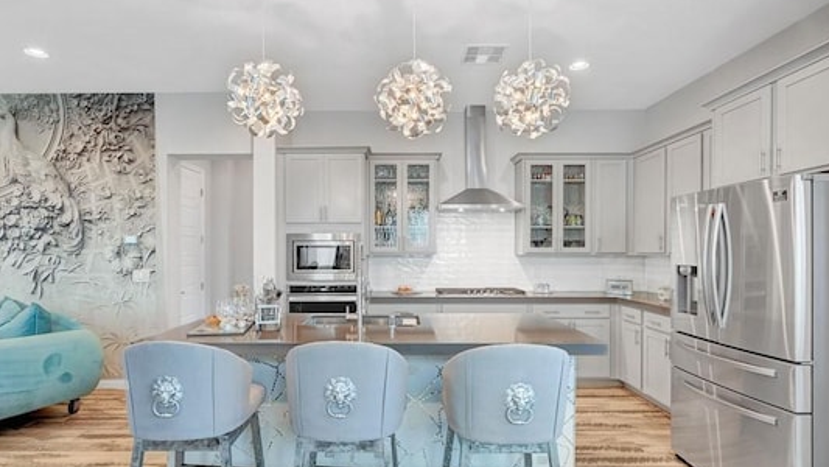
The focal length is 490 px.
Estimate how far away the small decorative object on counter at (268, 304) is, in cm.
258.8
